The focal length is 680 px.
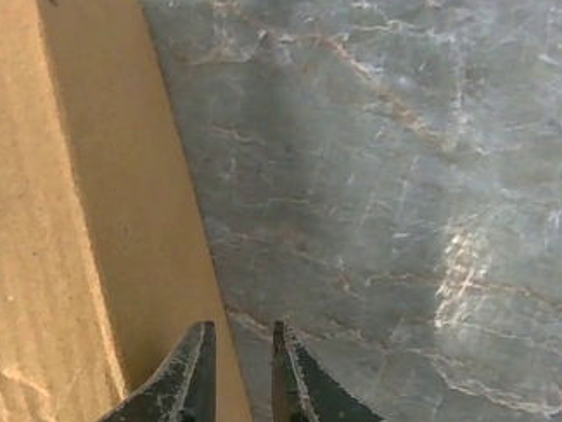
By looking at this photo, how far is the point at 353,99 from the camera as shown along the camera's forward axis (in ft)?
0.66

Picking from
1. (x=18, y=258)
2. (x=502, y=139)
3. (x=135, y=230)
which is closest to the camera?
(x=18, y=258)

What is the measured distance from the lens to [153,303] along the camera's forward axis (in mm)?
145

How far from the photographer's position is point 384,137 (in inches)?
7.94

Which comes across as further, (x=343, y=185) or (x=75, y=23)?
(x=343, y=185)

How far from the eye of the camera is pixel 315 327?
0.21 metres

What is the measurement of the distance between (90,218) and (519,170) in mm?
127

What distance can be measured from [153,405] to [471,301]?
130mm

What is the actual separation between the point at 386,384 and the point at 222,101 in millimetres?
101

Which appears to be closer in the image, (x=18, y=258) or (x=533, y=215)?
(x=18, y=258)

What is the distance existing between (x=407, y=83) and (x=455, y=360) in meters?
0.08

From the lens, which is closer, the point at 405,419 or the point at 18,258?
the point at 18,258

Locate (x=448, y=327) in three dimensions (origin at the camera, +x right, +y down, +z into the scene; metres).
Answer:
(0.050, 0.035, 0.203)

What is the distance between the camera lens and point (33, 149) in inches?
4.74

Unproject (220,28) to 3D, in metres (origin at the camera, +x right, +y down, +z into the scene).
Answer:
(-0.018, -0.055, 0.207)

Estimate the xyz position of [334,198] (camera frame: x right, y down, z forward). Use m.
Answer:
(0.016, -0.004, 0.206)

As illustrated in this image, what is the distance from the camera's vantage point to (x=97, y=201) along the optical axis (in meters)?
0.13

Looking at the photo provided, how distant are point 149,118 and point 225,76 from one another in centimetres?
3.8

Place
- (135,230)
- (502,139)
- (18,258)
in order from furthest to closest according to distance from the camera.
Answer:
1. (502,139)
2. (135,230)
3. (18,258)

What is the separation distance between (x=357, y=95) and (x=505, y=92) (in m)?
0.04

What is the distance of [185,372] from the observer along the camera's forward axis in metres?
0.11

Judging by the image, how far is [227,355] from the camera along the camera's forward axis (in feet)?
0.67

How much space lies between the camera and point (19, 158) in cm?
12.0
